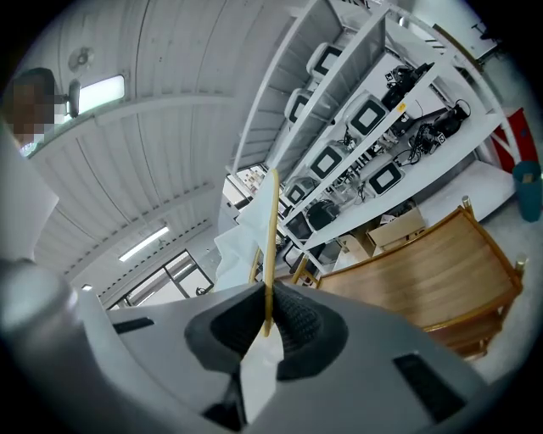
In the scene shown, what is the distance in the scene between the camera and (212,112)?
1467 mm

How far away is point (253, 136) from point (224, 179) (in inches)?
71.37

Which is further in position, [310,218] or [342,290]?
[310,218]

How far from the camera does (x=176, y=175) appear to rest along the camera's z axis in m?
1.938

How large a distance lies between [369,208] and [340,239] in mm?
386

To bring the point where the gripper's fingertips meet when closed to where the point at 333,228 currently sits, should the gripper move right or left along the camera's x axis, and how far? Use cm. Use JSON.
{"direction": "right", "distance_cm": 60.2}

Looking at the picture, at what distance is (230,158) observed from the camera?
231.0 cm

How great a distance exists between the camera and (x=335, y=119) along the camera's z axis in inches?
40.53

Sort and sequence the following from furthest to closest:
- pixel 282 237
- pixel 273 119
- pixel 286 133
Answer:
pixel 282 237 → pixel 286 133 → pixel 273 119

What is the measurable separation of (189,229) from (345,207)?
4354 millimetres

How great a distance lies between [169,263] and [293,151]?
4561 mm

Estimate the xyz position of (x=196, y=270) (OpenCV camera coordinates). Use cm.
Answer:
(-242.5, 162.4, 371.3)

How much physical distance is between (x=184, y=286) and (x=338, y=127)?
5059 millimetres

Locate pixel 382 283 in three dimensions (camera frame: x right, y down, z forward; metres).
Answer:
(0.338, 0.189, 0.294)

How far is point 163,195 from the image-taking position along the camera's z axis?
198.9cm

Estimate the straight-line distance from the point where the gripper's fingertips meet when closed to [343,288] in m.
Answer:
0.473

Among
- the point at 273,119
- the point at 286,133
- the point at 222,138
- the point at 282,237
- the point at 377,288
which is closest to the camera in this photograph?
the point at 377,288

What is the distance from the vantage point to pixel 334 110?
0.921 meters

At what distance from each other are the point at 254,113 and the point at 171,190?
2149 mm

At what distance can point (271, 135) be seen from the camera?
136.1 centimetres

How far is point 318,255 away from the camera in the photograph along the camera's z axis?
151.4 cm

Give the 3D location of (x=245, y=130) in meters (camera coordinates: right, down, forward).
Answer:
(-0.227, -0.825, 1.011)

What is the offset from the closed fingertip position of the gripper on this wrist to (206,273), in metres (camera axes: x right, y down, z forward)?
(-1.838, 1.452, 3.229)

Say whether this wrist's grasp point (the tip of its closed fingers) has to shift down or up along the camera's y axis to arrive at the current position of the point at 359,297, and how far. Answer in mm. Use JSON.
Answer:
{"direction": "down", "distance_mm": 193}

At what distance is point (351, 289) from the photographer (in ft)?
1.266

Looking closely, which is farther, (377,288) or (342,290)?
(342,290)

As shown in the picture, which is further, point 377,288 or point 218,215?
point 218,215
